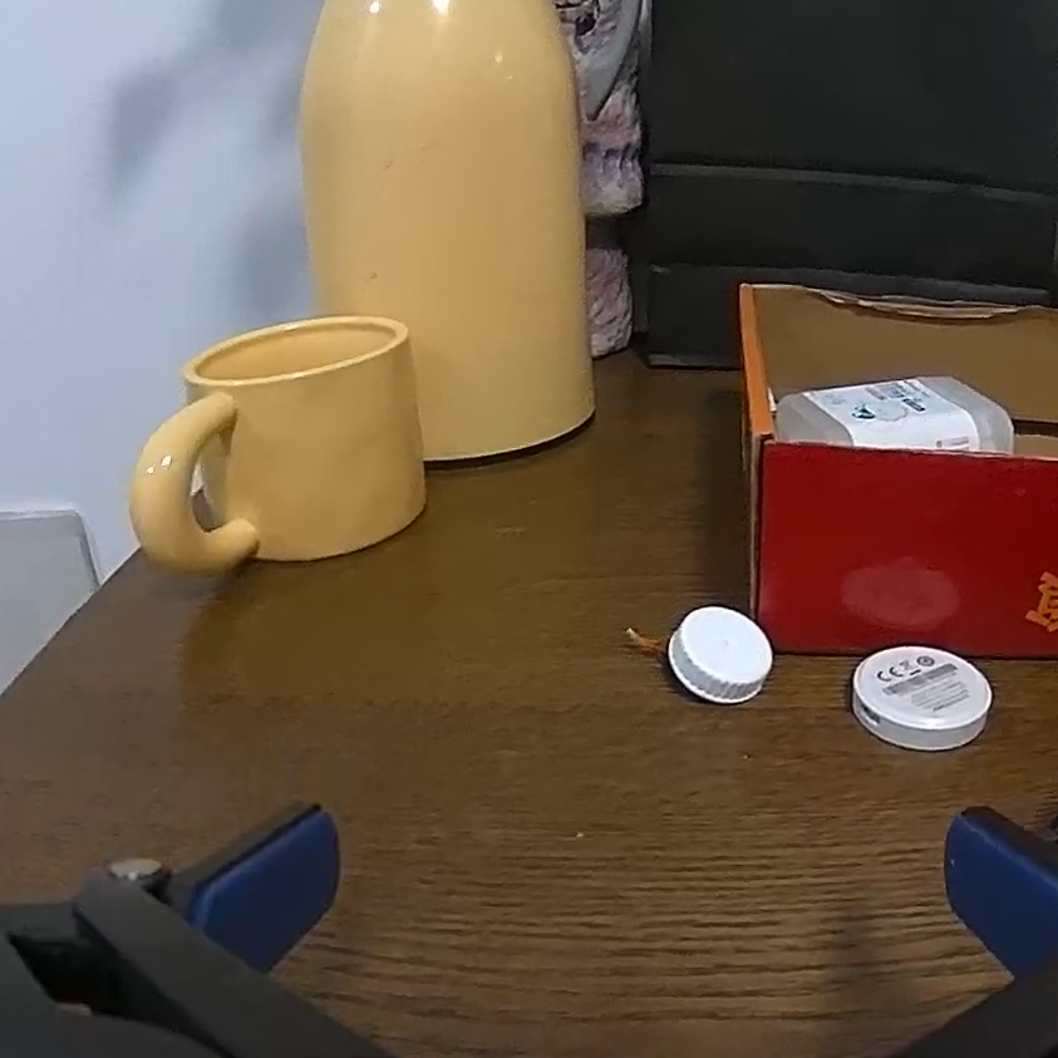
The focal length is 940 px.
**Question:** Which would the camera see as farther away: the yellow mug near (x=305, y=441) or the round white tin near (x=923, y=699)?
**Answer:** The yellow mug.

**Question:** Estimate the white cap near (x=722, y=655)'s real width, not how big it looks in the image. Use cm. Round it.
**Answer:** 3 centimeters.

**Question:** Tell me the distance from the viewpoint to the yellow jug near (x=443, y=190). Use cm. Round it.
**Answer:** 37 centimeters.

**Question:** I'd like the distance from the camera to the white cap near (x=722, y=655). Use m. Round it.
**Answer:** 0.26 meters.

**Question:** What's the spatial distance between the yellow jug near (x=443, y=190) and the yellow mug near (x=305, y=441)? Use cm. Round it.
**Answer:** 13 centimeters.

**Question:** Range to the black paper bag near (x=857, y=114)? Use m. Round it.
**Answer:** 0.49 meters.

